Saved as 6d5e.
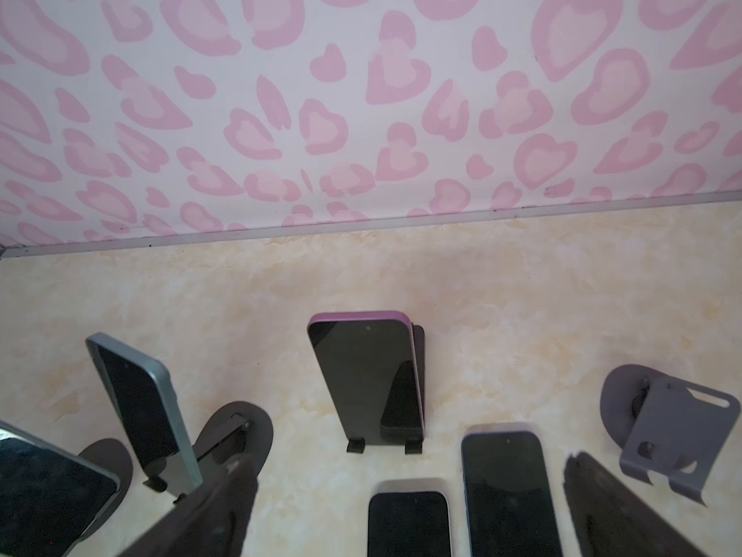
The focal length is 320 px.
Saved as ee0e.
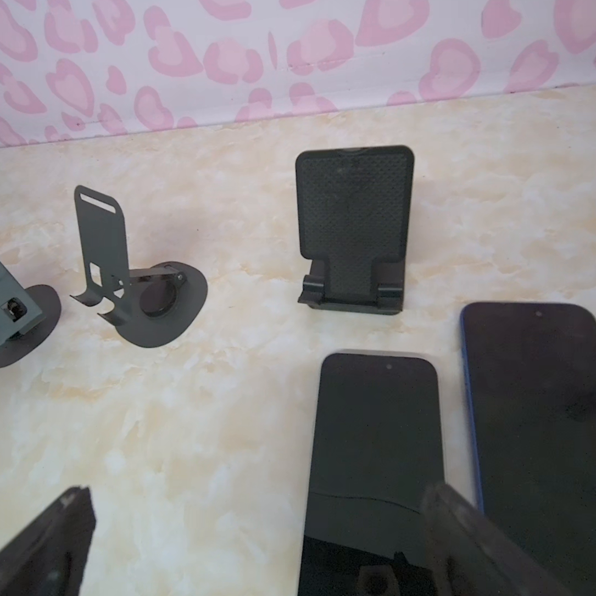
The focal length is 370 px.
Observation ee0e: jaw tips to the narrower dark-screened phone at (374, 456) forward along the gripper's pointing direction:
8 centimetres.
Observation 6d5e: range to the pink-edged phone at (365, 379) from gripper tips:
15 centimetres.
